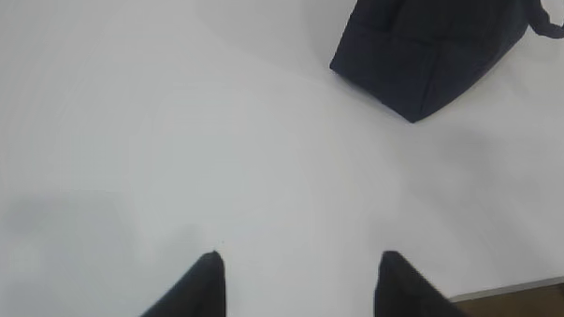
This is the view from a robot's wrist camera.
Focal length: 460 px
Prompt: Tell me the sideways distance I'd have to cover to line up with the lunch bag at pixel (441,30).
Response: Right by 13.9cm.

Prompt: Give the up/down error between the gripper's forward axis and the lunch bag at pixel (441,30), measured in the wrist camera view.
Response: Up by 3.3cm.

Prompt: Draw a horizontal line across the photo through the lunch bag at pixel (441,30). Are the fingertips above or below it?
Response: Below.

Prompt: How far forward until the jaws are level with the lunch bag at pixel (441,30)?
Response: Approx. 35.9cm.

